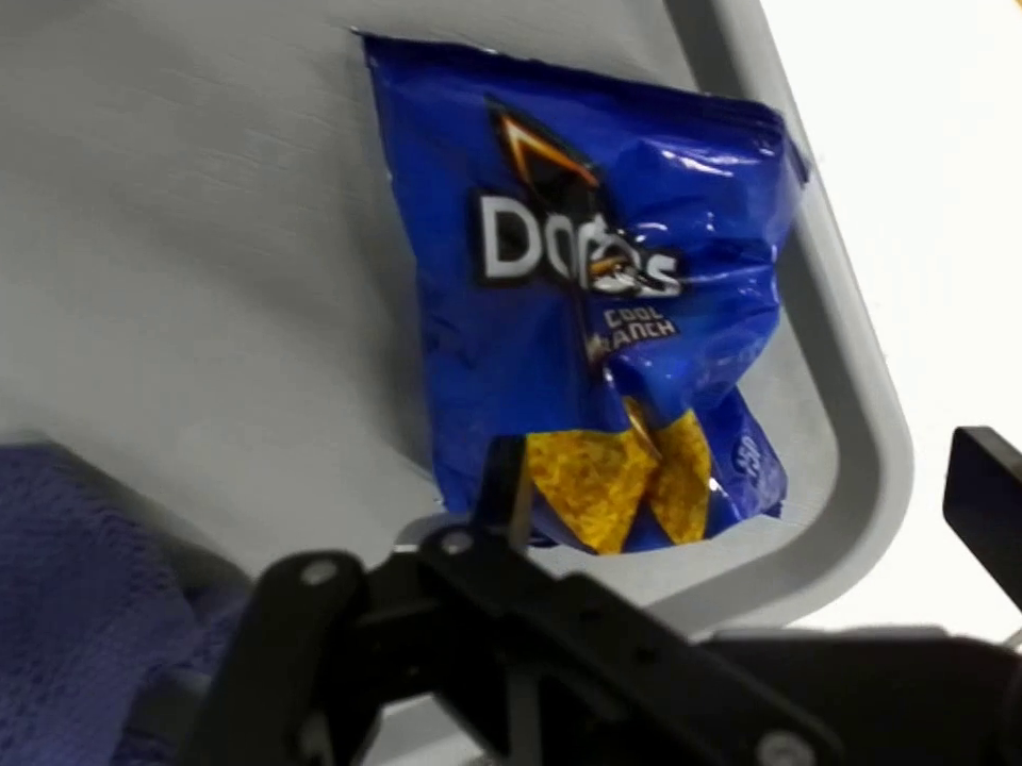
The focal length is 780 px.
**Question:** If the camera pans left, will the grey tray at pixel (162,283) drift toward the middle of the frame?
**Answer:** Yes.

**Question:** Between saying the grey tray at pixel (162,283) is on the photo's right and saying it is on the photo's left, which is the mistake, the first or the second?
**Answer:** The first.

